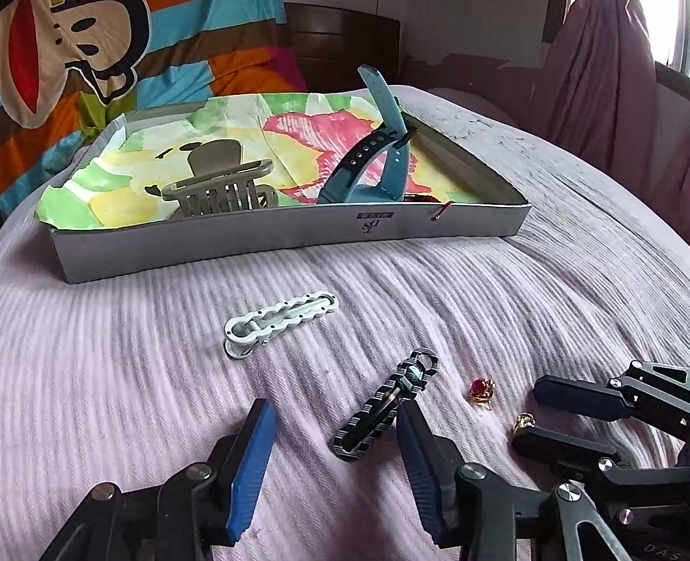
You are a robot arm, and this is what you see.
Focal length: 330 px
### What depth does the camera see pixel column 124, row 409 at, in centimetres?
About 9.3 cm

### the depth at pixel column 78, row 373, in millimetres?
About 95 mm

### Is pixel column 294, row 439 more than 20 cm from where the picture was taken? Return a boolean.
False

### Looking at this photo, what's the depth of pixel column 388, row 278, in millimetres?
About 178 mm

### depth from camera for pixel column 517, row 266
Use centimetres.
About 21.3 cm

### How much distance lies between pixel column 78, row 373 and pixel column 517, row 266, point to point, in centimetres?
About 25.7 cm

